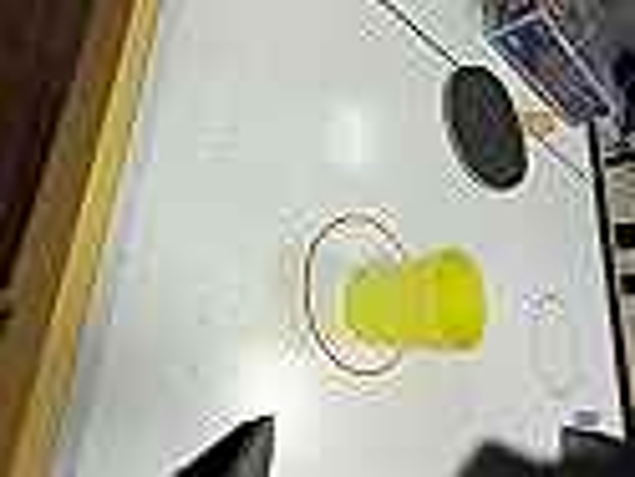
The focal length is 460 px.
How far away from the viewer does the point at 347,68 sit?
411mm

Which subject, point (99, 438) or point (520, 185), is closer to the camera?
point (99, 438)

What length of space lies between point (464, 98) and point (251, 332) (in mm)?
380

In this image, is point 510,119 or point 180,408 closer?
point 180,408

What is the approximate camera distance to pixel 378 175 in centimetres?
40.8

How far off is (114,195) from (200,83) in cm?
10.9

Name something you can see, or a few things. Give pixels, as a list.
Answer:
- red ring (312,307)

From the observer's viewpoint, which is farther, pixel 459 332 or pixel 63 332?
pixel 459 332

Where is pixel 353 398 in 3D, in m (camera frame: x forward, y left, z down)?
(0.338, -0.026, 0.118)

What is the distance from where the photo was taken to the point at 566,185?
0.69 metres

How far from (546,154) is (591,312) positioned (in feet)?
0.79

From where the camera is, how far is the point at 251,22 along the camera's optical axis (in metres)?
0.35

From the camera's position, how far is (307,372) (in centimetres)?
31.7

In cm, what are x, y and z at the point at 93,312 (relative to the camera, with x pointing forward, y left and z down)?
(23.9, 11.3, 3.7)

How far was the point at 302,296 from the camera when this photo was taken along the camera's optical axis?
327 millimetres

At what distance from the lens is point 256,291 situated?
0.30 m

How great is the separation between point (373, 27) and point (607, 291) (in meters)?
0.56

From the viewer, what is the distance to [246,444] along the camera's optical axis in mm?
103
